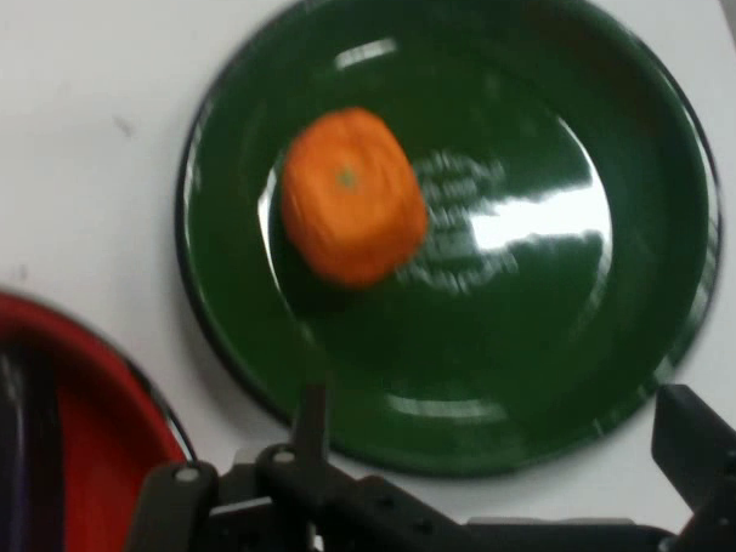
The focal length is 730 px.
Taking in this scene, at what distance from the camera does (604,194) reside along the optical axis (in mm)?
334

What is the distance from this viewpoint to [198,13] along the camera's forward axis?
1.181ft

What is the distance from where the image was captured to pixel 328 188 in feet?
0.938

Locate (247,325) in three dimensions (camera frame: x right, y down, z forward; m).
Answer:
(-0.049, 0.020, 0.297)

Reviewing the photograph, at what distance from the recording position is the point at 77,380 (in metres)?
0.290

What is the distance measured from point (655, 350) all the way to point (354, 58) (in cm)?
18.6

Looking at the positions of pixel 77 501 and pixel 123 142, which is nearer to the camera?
pixel 77 501

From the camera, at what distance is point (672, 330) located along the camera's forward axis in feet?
1.003

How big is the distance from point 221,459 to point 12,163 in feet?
0.547

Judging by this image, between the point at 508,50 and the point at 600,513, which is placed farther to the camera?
the point at 508,50

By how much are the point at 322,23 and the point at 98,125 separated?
0.114 meters

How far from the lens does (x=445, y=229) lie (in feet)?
1.076

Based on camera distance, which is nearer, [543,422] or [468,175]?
[543,422]

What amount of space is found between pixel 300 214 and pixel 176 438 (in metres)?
0.097

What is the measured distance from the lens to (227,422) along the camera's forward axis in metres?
0.306

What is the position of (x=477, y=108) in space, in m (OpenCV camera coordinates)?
(0.051, -0.079, 0.344)

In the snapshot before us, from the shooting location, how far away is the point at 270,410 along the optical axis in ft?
0.967

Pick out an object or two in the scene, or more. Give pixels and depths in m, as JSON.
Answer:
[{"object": "orange", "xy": [351, 195], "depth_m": 0.285}, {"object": "dark green plate", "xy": [559, 347], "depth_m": 0.313}, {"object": "red plate", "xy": [85, 393], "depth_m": 0.293}]
